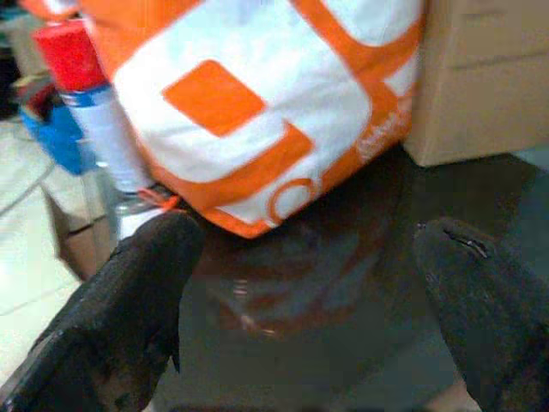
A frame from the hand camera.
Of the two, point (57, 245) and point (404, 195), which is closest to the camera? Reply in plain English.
The nearer one is point (404, 195).
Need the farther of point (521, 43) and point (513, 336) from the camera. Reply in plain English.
Looks like point (521, 43).
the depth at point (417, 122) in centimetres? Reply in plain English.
About 39 cm from the camera.
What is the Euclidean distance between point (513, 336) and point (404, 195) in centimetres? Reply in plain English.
I'd say 33 cm.
